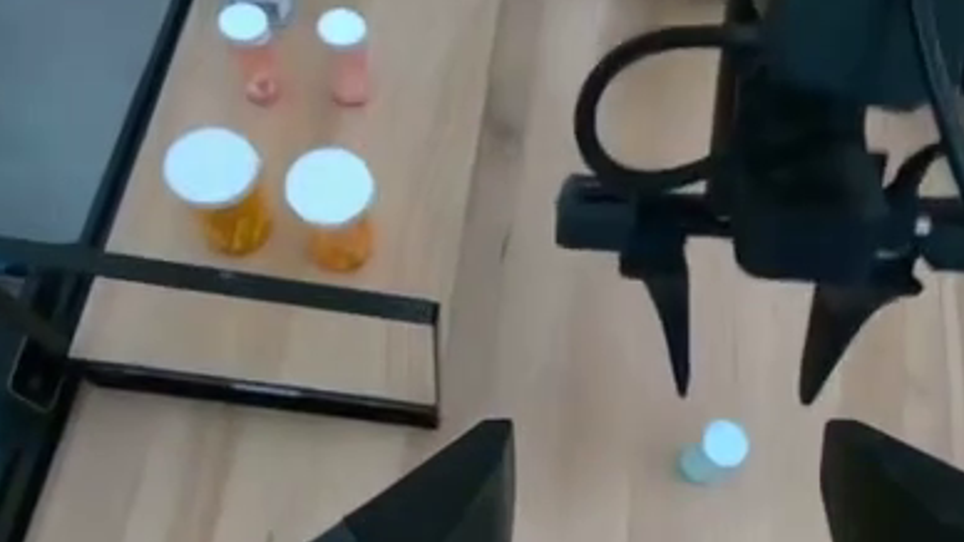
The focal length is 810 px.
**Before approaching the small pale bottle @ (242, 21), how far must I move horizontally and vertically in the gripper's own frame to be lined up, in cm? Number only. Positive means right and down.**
(-20.4, -5.7)

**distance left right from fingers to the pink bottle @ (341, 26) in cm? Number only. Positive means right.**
-15.2

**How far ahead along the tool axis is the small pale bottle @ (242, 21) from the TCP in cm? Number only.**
38.3

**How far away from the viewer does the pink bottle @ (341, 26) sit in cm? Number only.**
46.1

